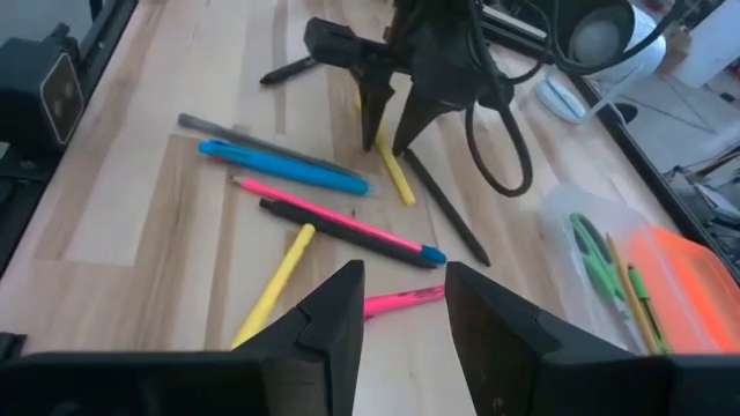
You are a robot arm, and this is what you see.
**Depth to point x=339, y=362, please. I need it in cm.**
roughly 6.8 centimeters

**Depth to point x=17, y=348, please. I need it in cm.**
roughly 17.2 centimeters

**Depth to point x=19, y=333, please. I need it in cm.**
roughly 17.7 centimeters

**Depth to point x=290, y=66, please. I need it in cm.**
roughly 38.2 centimeters

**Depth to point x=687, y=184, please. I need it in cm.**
roughly 285.2 centimeters

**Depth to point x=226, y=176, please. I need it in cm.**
roughly 27.8 centimeters

